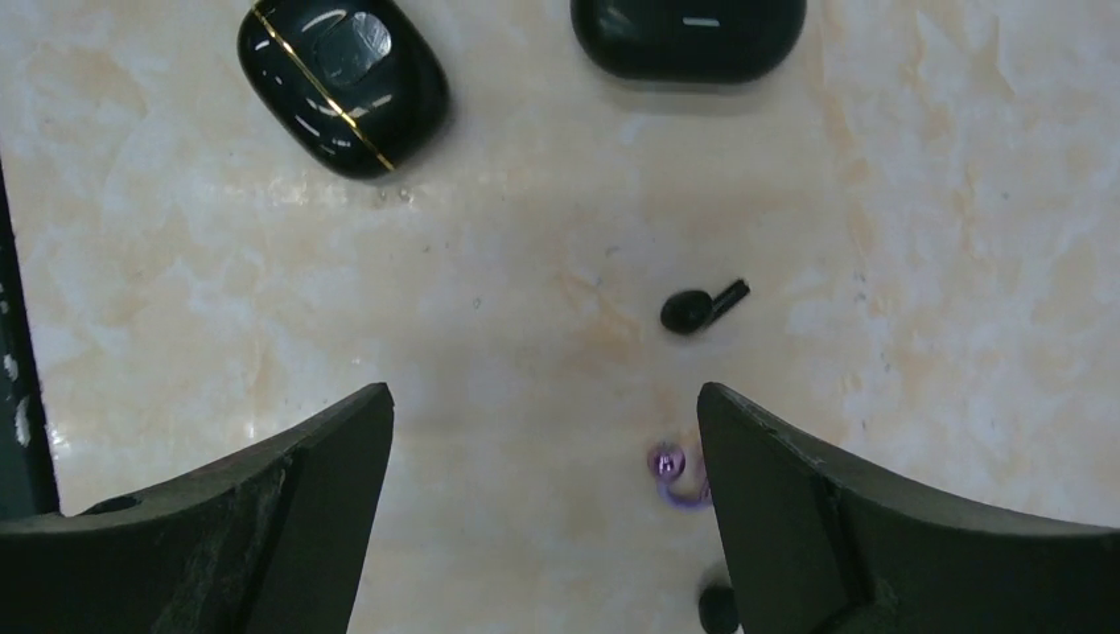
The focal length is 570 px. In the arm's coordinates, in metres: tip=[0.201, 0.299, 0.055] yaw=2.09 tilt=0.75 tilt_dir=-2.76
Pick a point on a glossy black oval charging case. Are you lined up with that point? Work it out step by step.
Glossy black oval charging case: pixel (663, 40)
Going straight down, the gripper lands at: (532, 368)
Offset right in the picture ≈ 0.034 m
Offset up in the picture ≈ 0.096 m
Picture right, in the arm's axes = (cos(yaw), sin(yaw)) = (cos(2.09), sin(2.09)) = (-0.496, 0.868)
Picture up, in the arm's axes = (-sin(yaw), cos(yaw)) = (-0.868, -0.496)
Move = offset right × picture right + offset up × picture up = 0.034 × (-0.496, 0.868) + 0.096 × (-0.868, -0.496) = (-0.100, -0.018) m
Target = tip + move = (0.201, 0.299) + (-0.100, -0.018) = (0.101, 0.281) m
Distance to move = √((-0.100)² + (-0.018)²) = 0.102 m
Lined up (within 0.02 m)? 0.102 ≥ 0.02, so no
